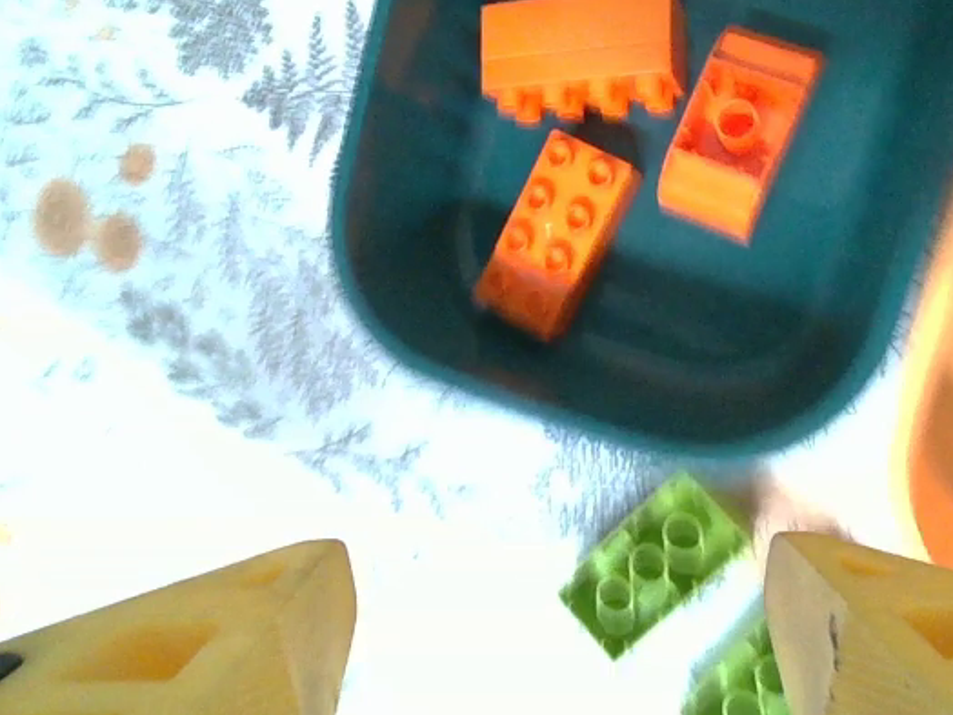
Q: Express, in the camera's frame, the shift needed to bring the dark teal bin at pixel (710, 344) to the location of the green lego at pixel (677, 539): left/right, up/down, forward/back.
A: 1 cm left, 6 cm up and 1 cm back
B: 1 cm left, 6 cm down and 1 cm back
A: B
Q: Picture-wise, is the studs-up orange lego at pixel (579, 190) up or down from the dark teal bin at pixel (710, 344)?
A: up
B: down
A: A
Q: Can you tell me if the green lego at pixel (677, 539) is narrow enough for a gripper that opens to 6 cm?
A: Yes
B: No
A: A
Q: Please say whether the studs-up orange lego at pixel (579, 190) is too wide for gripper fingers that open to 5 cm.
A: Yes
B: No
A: B
